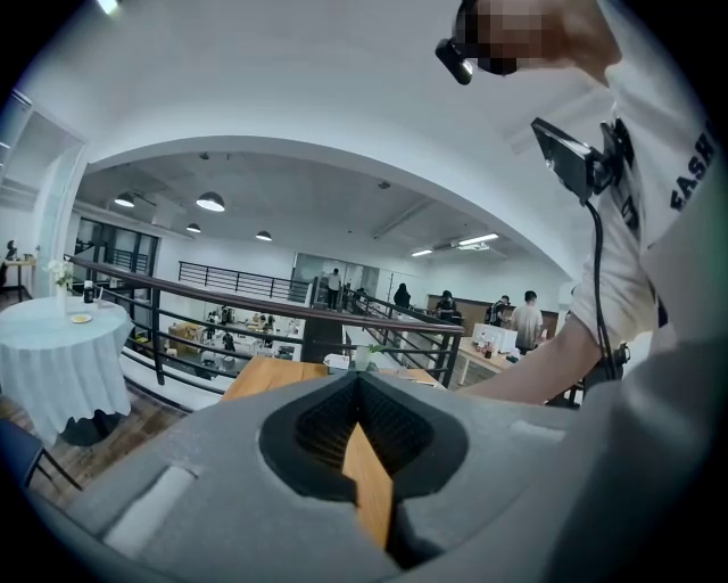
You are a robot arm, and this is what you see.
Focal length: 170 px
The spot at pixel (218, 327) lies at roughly 0.98 m from the camera.
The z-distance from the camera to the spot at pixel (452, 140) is 1.27 m.
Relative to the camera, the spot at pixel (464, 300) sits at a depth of 4.92 m.
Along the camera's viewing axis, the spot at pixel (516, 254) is 3.59 m out.
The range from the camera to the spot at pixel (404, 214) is 4.03 m.
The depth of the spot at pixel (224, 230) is 4.45 m.
